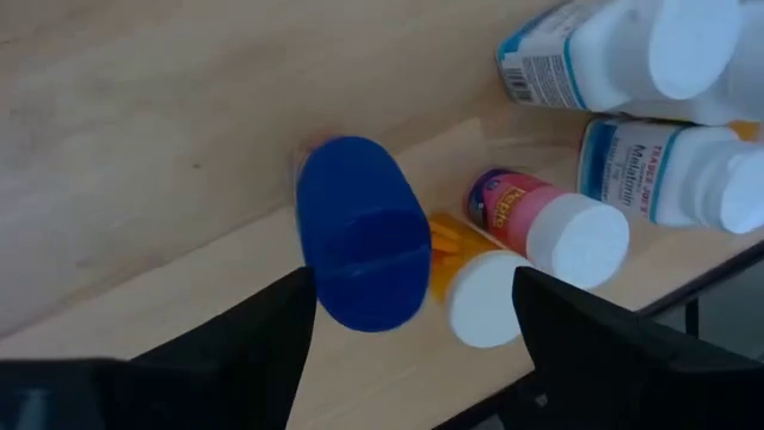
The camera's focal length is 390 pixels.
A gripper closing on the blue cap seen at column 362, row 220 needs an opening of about 37 mm.
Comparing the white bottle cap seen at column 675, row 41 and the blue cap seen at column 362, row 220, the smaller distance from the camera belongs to the blue cap.
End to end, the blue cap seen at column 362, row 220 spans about 64 mm.
